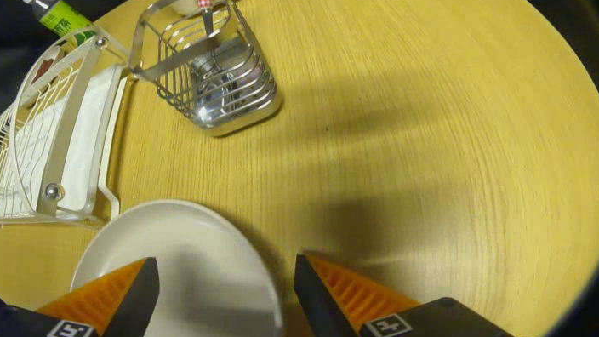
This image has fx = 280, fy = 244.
The Euclidean distance from the bench near x=399, y=118 to the green-labelled bottle near x=59, y=16 measures 20 in.
The Euclidean distance from the point at x=289, y=123 to the point at x=11, y=246 measures 20 in.
In this image, the depth of the bench near x=399, y=118 is roughly 7 in.
In the depth comparison of the green-labelled bottle near x=59, y=16 and the wooden table near x=442, y=136, the closer one is the wooden table.
Measured from the camera, the dish rack near x=42, y=144 is 12 in away.
Between the point at x=196, y=137 and the plate near x=195, y=313, the greater distance from the camera belongs to the point at x=196, y=137.
